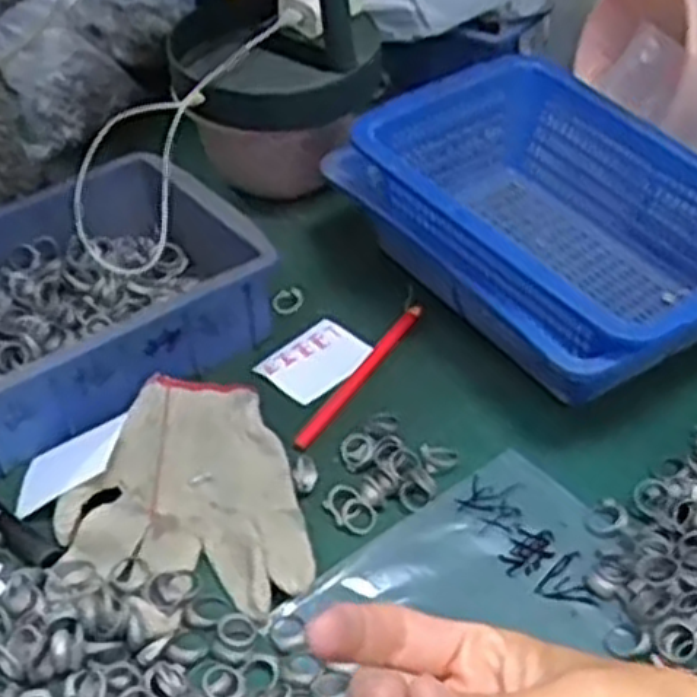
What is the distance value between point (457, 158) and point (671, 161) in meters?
0.17

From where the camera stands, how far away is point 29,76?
947 millimetres

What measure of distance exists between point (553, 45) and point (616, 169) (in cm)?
28.1

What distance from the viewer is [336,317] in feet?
2.49

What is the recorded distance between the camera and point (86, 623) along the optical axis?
0.53 metres

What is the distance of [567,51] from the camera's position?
3.295 feet

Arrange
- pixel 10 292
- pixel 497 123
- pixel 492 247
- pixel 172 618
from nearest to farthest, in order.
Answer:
pixel 172 618 < pixel 492 247 < pixel 10 292 < pixel 497 123

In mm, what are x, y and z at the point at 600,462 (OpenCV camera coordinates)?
(161, 73, 634)

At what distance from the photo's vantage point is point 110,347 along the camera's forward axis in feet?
2.18

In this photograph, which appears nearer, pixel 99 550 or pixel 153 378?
pixel 99 550

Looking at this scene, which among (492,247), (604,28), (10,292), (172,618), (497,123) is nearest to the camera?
(172,618)

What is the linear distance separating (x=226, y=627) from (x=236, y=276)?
0.824ft

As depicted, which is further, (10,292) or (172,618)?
(10,292)

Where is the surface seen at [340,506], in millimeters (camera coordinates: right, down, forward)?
(-5, 96, 606)

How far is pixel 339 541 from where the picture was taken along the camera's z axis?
58.9 cm

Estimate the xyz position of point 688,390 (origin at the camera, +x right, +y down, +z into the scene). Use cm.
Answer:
(24.4, 2.9, 71.3)

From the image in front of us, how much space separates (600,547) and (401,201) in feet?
0.91

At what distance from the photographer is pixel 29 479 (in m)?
0.64

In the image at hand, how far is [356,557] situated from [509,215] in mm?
341

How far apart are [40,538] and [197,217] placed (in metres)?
0.28

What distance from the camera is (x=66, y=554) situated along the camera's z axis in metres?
0.58

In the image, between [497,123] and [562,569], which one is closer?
[562,569]

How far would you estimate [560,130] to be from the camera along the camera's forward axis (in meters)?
0.80
